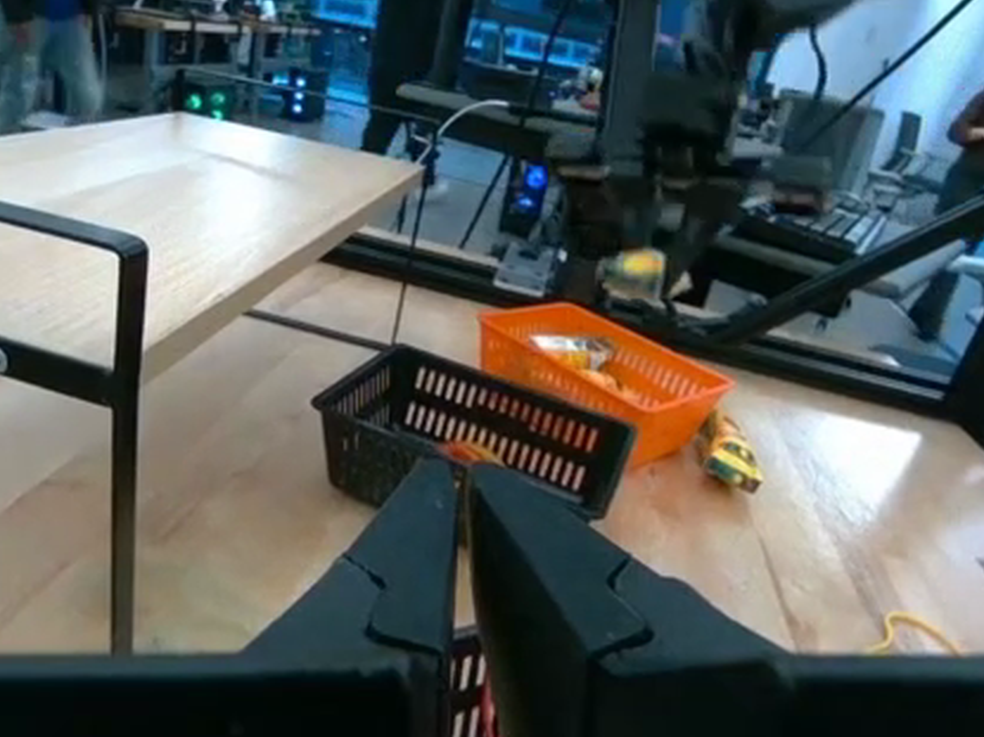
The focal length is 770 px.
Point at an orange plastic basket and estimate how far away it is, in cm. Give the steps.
Position in the image: (679, 408)
Opposite edges: (482, 326), (695, 429)
Span in pixels = √((695 - 482)² + (429 - 326)²) = 237 px
Actual span ≈ 16.1 cm
Distance = focal length · actual span / span in pixels = 770 · 16.1 / 237 = 52.3 cm
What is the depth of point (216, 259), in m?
0.293
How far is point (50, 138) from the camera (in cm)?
42.8
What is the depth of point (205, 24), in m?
3.567
